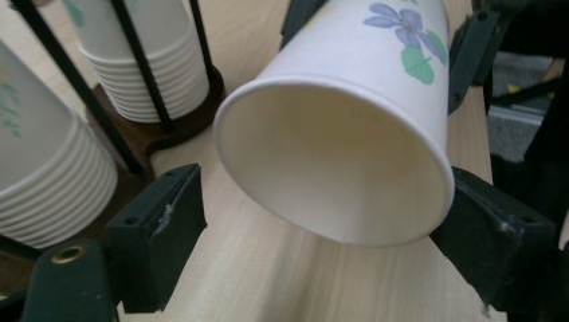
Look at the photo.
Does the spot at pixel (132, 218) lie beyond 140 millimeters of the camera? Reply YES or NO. NO
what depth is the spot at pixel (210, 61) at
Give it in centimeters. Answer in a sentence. From the lens, the spot at pixel (210, 61) is about 23.2 centimeters away.
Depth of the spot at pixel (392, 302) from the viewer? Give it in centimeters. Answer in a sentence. Seen from the camera, the spot at pixel (392, 302) lies at a depth of 15.1 centimeters.
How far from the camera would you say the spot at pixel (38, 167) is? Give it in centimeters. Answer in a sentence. From where the picture was taken, the spot at pixel (38, 167) is about 12.8 centimeters away.
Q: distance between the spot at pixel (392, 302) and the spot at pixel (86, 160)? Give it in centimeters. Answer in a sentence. The distance of the spot at pixel (392, 302) from the spot at pixel (86, 160) is about 17.7 centimeters.
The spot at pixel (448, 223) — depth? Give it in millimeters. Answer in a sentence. The estimated depth of the spot at pixel (448, 223) from the camera is 73 millimeters.
